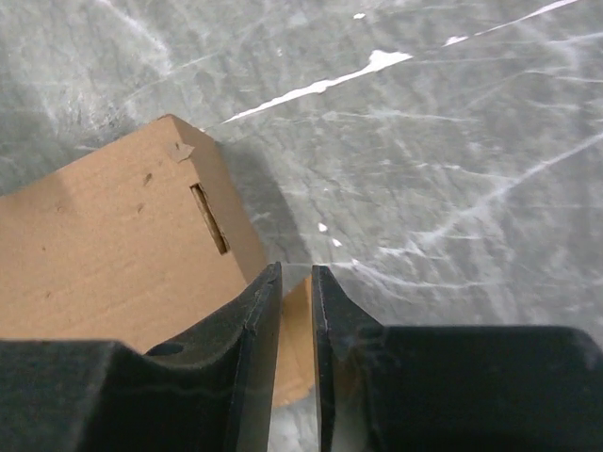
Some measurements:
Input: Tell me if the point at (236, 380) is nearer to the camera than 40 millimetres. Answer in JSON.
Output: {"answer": false}
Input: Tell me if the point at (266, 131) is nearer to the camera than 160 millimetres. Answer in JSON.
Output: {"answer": false}
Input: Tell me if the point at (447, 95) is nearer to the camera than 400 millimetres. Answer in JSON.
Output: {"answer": true}
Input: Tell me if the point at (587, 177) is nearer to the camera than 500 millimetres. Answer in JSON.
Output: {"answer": true}
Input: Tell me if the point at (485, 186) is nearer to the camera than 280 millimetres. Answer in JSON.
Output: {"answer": true}
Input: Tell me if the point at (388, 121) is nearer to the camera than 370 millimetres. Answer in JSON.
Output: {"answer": true}
